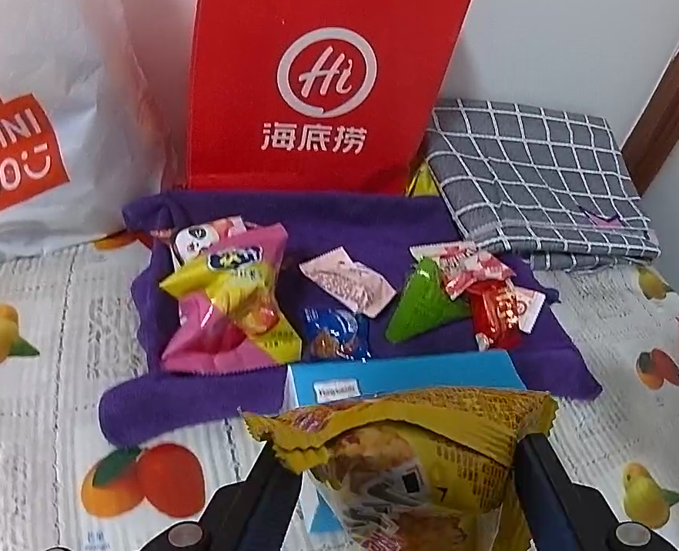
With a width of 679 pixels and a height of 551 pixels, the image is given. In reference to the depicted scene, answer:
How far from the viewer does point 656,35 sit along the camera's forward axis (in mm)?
523

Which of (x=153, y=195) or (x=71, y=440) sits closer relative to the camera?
(x=71, y=440)

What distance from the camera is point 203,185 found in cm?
42.2

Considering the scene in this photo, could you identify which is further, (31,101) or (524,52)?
(524,52)

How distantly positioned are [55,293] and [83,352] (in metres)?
0.072

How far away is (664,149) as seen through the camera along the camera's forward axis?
2.088ft

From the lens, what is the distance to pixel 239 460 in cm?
28.1

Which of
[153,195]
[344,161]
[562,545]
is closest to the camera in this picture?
[562,545]

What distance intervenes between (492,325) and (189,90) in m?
0.316

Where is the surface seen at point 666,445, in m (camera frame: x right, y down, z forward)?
(0.299, 0.153, 0.339)

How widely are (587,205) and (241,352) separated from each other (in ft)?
1.533

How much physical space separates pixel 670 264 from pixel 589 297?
333 mm

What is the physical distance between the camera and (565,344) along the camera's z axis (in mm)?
361

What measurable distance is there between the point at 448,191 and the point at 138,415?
0.355 meters

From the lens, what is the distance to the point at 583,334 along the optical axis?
0.431 metres

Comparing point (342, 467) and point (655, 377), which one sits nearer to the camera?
point (342, 467)

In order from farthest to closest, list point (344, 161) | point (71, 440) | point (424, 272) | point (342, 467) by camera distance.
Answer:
point (344, 161), point (424, 272), point (71, 440), point (342, 467)

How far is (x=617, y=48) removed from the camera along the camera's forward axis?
1.762 ft

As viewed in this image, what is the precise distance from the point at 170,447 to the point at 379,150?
0.320 metres

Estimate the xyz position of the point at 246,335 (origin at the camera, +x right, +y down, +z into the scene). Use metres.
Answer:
(-0.064, 0.041, 0.321)

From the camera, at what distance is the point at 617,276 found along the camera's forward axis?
1.708 ft

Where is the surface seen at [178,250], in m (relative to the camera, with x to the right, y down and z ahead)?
(-0.121, -0.020, 0.343)

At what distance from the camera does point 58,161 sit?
31.6 centimetres
